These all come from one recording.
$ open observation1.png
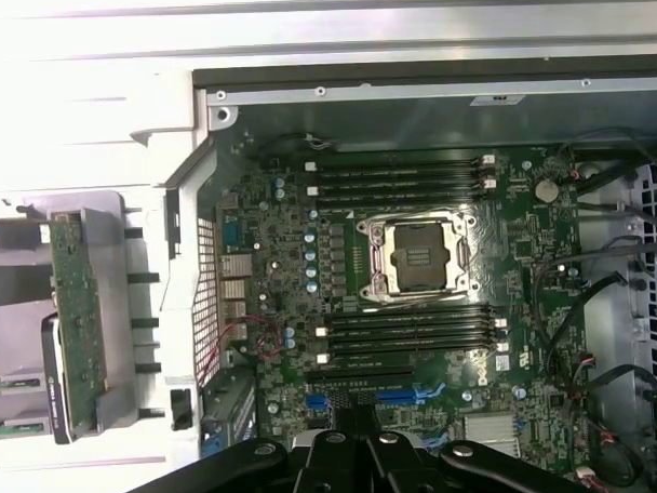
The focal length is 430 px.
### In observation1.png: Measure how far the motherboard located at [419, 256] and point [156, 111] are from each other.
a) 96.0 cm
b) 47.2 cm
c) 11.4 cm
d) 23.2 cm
d

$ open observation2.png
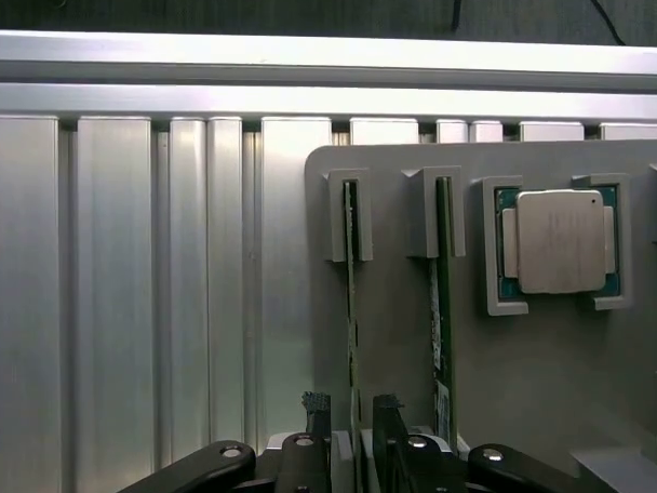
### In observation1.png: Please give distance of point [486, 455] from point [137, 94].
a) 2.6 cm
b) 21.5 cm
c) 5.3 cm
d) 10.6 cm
b

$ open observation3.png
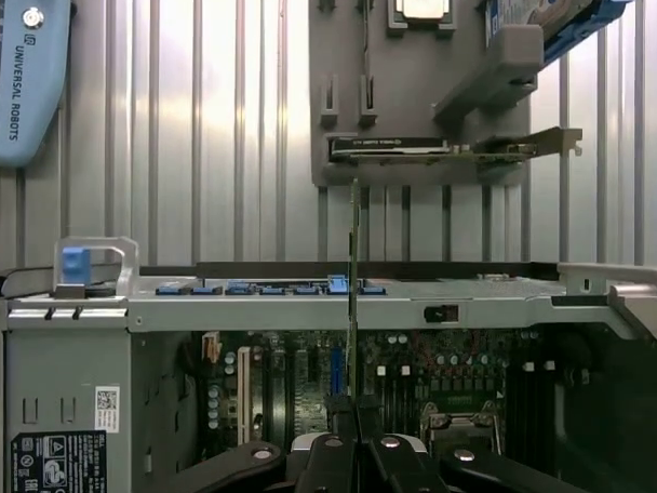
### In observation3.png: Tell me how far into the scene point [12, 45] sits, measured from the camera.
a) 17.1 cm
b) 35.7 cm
b

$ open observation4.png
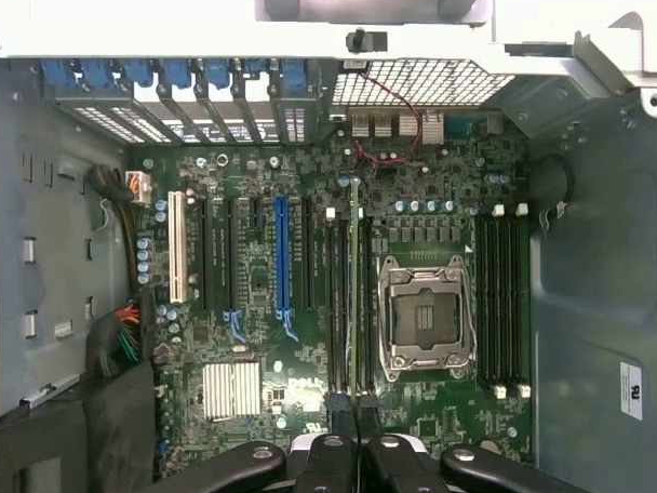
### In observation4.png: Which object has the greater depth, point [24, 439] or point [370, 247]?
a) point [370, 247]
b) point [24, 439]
a

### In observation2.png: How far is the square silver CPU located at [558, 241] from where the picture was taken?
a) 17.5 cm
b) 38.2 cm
a

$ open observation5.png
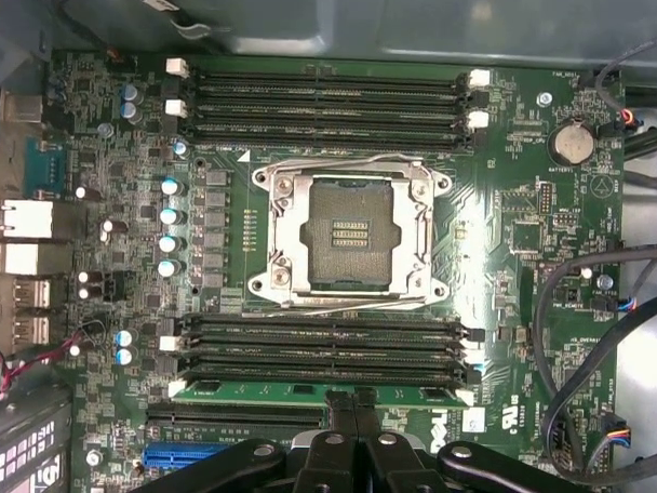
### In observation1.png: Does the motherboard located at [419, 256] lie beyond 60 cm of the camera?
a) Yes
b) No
b

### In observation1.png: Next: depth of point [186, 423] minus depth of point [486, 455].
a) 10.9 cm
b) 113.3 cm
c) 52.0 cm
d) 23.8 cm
a

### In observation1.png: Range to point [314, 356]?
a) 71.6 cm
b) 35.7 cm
b

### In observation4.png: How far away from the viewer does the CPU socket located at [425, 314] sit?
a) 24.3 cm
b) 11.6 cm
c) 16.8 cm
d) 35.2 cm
d

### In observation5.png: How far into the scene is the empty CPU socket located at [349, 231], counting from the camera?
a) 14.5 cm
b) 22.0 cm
b

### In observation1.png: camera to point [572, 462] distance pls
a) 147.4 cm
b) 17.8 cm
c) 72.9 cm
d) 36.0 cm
d

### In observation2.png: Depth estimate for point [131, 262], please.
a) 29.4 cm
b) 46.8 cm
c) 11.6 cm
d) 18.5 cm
d

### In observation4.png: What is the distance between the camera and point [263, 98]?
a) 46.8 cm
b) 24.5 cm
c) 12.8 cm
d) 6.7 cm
b

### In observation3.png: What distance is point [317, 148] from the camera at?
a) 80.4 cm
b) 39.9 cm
b

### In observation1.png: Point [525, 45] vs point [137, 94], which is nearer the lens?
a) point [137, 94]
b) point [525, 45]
a

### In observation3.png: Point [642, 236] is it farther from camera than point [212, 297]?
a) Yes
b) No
a

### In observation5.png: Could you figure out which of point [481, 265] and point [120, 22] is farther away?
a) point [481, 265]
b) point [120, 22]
a

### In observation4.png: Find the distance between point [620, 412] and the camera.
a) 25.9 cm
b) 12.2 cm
a

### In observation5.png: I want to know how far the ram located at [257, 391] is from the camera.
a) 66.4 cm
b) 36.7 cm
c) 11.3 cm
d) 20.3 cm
d

